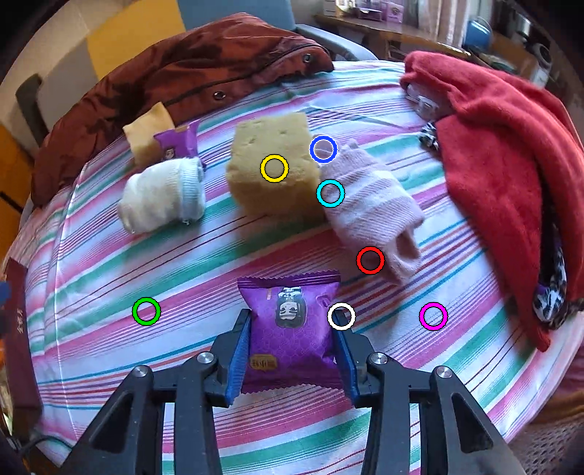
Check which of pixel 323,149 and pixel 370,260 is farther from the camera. Pixel 323,149
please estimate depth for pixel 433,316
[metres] Approximately 0.117 meters
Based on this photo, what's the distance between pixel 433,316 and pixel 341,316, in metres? Approximately 0.066 meters
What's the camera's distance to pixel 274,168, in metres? Approximately 0.125 meters
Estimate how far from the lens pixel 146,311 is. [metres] Approximately 0.139 meters
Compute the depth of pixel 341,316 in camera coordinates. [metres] Approximately 0.107 meters
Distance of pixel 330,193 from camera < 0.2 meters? Yes
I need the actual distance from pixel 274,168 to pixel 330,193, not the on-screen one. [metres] Approximately 0.036 meters
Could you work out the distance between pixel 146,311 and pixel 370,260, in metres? Approximately 0.157 meters
